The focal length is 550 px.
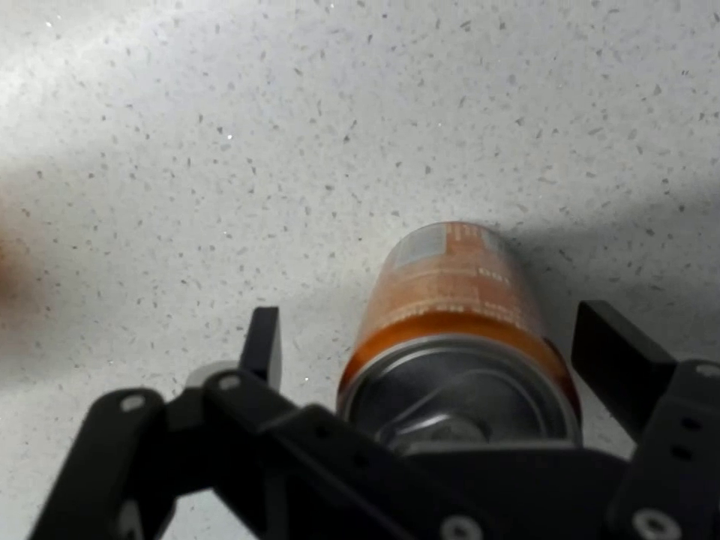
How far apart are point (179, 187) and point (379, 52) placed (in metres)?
0.10

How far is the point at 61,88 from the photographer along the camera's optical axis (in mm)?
218

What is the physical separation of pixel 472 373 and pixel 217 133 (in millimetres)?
144

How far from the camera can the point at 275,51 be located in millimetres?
203

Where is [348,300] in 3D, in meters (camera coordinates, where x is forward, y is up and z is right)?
(0.225, -0.012, -0.005)

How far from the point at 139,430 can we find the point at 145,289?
150mm

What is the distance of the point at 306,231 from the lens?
220 millimetres

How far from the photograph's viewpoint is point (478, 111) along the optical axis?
20.0 cm

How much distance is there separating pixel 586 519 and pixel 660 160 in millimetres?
152

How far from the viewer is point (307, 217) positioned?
21.8cm

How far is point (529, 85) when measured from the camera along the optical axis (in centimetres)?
19.5

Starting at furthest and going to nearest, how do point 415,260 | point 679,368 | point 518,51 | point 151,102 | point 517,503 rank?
1. point 151,102
2. point 518,51
3. point 415,260
4. point 679,368
5. point 517,503

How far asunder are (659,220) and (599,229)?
0.064ft

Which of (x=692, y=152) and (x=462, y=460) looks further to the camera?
(x=692, y=152)

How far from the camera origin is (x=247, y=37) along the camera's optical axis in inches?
8.00

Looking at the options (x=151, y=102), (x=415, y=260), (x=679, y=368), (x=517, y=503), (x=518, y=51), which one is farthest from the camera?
(x=151, y=102)

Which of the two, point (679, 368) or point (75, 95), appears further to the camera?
point (75, 95)

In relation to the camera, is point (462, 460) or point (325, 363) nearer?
point (462, 460)

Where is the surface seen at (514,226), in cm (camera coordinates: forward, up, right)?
(20.9, 1.6, 5.7)

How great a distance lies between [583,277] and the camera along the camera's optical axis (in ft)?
0.69

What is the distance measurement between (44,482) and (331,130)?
0.23 metres

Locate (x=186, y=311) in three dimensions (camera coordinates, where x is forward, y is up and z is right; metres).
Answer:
(0.236, -0.018, -0.076)

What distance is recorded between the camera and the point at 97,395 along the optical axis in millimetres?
252
